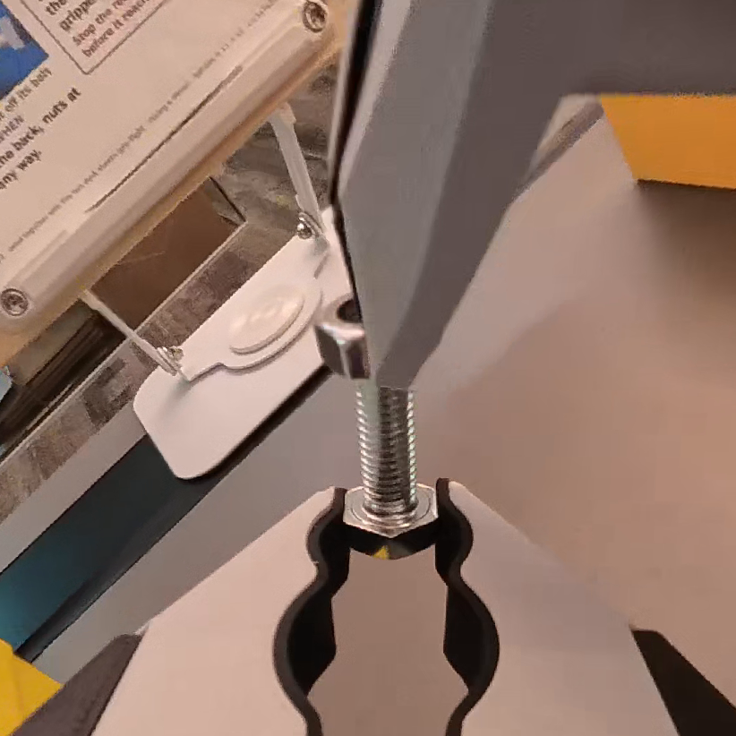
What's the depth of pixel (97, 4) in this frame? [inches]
roughly 14.9 in
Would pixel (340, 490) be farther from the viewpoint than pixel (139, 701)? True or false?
true
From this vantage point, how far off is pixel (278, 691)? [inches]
roughly 3.1 in
